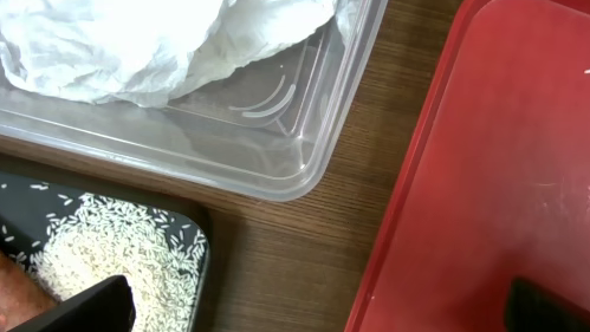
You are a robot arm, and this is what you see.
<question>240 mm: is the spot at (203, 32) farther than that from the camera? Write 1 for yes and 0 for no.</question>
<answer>0</answer>
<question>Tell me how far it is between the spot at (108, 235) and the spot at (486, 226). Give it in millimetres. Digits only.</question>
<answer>264</answer>
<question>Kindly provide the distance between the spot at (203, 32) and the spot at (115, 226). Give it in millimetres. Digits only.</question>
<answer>158</answer>
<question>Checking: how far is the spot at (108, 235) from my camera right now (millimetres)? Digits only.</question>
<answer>270</answer>
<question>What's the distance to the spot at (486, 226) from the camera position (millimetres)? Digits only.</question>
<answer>266</answer>
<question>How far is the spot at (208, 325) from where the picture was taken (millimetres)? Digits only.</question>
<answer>290</answer>
